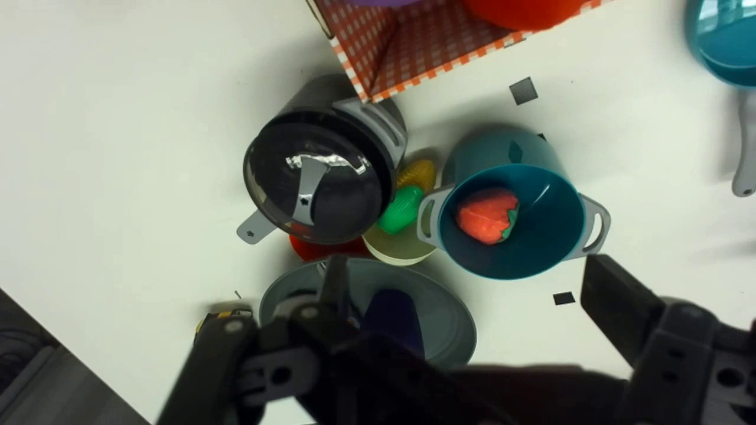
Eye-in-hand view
Question: Determine the physical width of the lid at [310, 177]. Roughly is fine. Tell me briefly.
Answer: About 0.11 m.

